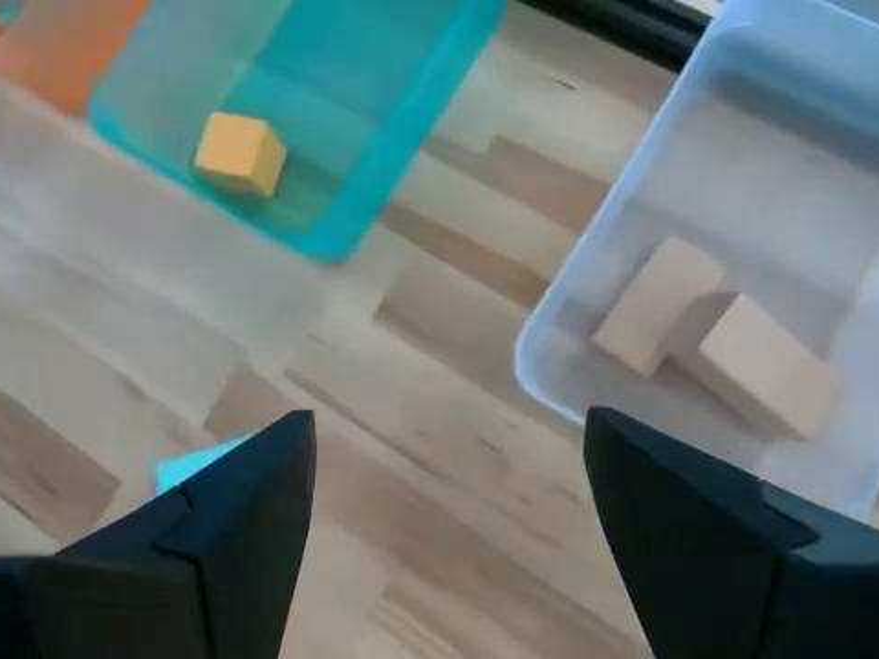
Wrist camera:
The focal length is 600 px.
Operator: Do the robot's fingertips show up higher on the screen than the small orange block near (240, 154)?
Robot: No.
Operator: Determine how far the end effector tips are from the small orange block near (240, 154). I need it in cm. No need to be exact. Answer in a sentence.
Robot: Distance from the claw tips to the small orange block near (240, 154) is estimated at 22 cm.
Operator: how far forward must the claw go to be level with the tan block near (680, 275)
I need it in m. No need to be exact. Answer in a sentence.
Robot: Only counting the approach direction, the tan block near (680, 275) is forward of the fingertip plane by 0.16 m.
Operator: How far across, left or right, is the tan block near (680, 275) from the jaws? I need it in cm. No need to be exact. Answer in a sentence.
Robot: The sideways correction needed to align the end effector with the tan block near (680, 275) is 11 cm right.
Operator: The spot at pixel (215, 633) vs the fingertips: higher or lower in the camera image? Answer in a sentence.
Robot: The spot at pixel (215, 633) is lower in the camera image.
